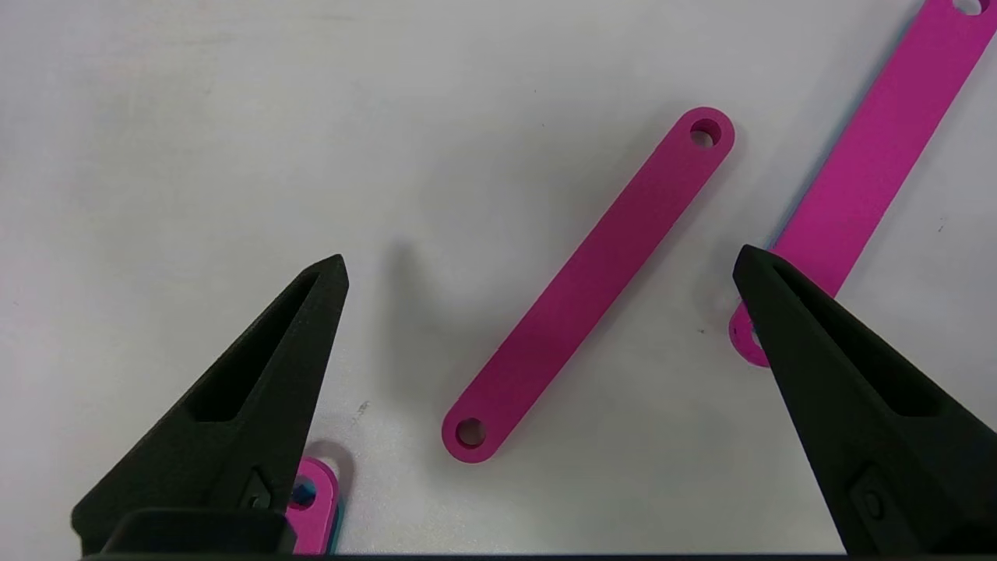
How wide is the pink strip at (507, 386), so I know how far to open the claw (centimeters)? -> roughly 1.7 centimeters
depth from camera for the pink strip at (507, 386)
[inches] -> roughly 5.7 inches
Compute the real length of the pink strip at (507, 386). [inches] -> roughly 5.0 inches
